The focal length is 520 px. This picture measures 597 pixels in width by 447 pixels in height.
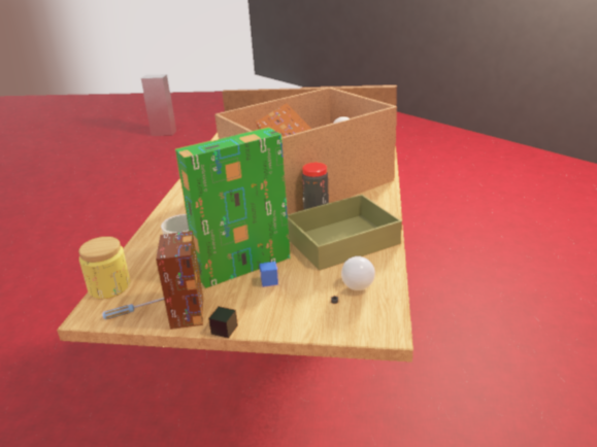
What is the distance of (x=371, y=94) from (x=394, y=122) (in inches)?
24.29

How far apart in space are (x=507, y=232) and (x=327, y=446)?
1.61 meters

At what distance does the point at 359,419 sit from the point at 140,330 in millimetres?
1030

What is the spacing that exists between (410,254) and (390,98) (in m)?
0.92

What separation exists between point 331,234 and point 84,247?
21.81 inches

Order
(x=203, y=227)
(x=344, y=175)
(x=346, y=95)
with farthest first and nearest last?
(x=346, y=95)
(x=344, y=175)
(x=203, y=227)

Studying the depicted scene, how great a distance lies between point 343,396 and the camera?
186.4 cm

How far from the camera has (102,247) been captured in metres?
1.06

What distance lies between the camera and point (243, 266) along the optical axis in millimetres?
1123

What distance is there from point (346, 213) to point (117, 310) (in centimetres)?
59.0

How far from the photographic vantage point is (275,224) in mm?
1122

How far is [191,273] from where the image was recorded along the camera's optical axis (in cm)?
93.6

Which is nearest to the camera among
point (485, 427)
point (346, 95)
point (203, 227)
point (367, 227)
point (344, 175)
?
point (203, 227)

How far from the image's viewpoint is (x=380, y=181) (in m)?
1.49

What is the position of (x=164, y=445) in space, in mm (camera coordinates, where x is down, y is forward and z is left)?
(717, 1719, 434)

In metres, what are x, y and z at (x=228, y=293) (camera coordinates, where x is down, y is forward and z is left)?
(0.142, 1.080, 0.144)

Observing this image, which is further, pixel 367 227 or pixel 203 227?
pixel 367 227

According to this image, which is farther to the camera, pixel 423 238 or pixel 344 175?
pixel 423 238

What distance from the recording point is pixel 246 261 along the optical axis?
3.682 ft

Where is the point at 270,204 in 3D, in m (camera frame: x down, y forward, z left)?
(-0.040, 1.095, 0.058)

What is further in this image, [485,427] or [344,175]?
[485,427]

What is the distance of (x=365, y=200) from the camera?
129.9 cm

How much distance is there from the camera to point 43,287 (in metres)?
2.54
